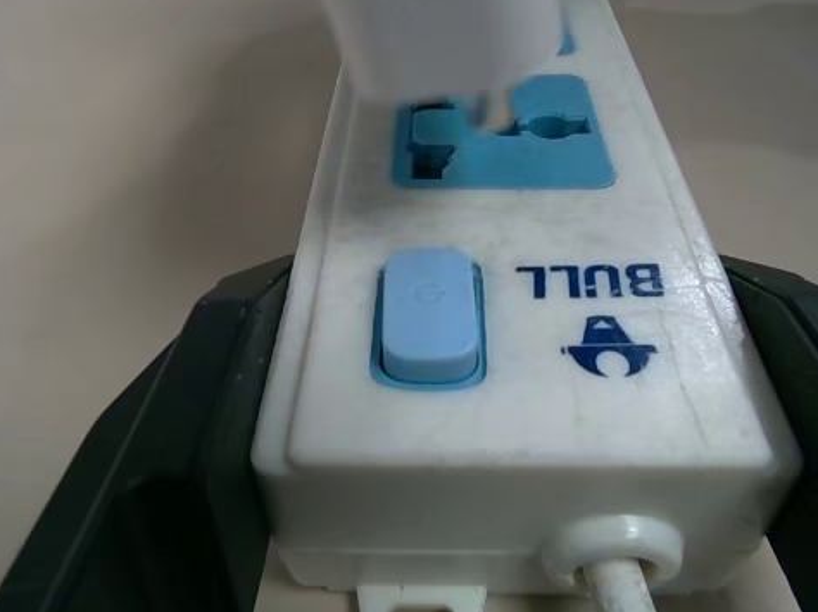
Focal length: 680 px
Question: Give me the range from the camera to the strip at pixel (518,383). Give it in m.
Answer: 0.08 m.

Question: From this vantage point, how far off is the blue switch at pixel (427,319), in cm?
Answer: 8 cm.

